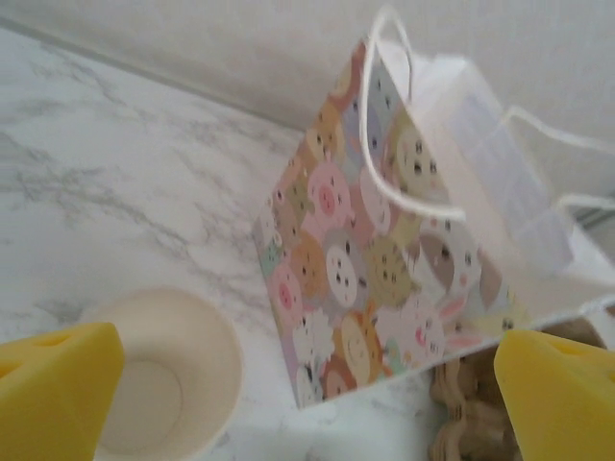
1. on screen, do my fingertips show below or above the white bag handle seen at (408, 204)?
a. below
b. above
a.
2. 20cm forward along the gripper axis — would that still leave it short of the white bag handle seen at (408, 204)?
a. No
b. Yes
a.
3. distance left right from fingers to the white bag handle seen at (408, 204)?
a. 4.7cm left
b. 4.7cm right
b.
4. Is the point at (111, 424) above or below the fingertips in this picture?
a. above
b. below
b.
